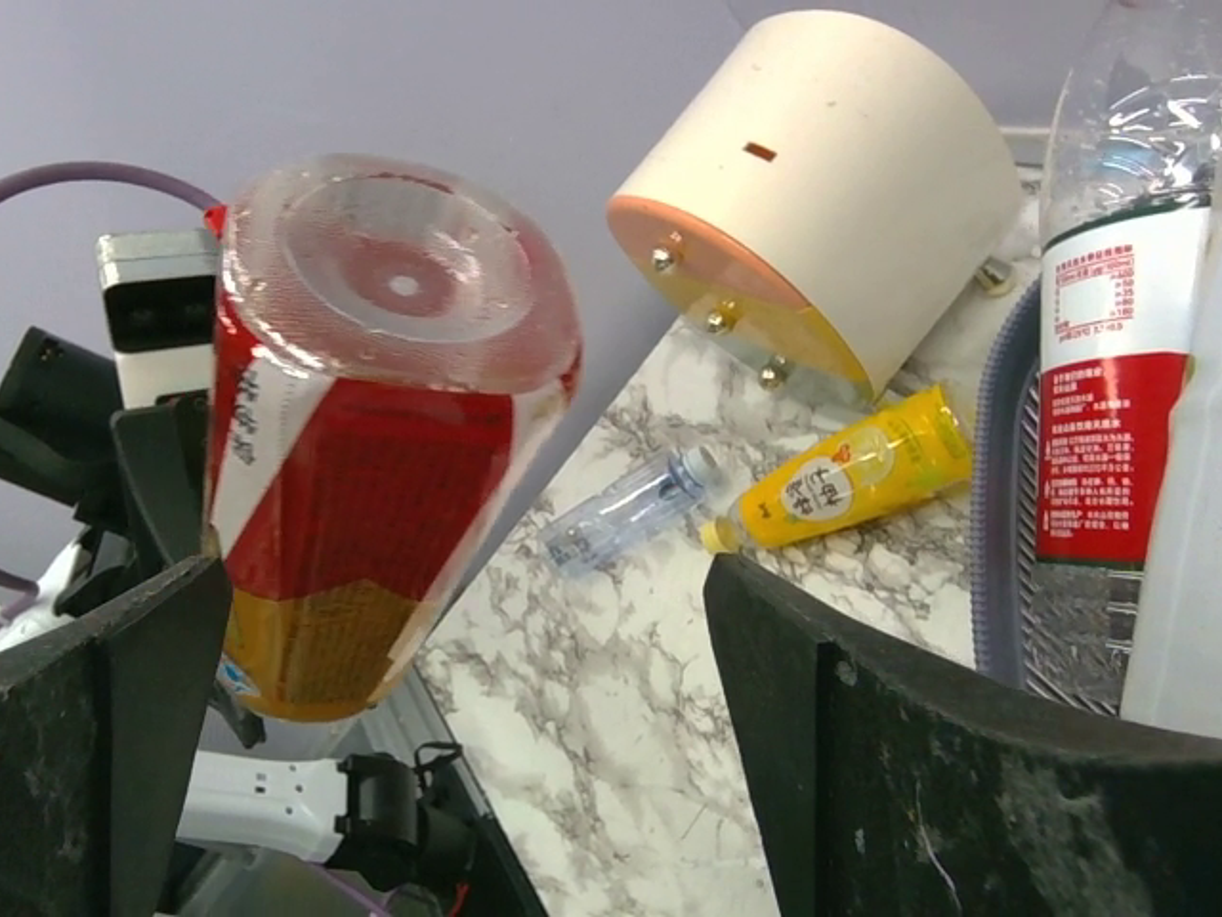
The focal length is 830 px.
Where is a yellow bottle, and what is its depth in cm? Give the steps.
Pixel: (873, 469)
Endpoints: (814, 446), (853, 525)
Apparent span = sqrt((853 - 814)^2 + (525 - 446)^2) = 88 px
Physical span ≈ 6.2 cm
Depth = focal length * physical span / apparent span = 830 * 6.2 / 88 = 58.5 cm
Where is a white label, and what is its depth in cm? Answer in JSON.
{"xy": [1121, 268], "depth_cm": 20.9}
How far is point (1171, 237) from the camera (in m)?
0.202
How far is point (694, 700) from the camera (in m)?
0.641
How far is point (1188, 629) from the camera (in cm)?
15.2
